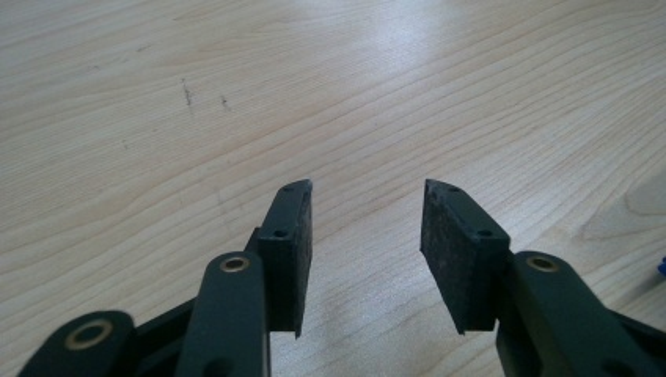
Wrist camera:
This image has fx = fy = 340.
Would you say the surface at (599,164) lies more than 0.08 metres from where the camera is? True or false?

true

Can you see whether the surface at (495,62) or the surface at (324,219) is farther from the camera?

surface at (495,62)

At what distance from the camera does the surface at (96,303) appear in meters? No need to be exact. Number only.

0.15

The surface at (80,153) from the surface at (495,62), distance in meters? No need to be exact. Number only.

0.26

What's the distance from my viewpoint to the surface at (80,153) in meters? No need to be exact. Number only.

0.20

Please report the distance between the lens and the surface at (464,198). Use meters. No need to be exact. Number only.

0.09

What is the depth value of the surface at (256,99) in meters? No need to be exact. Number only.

0.21

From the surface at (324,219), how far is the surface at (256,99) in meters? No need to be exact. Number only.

0.10

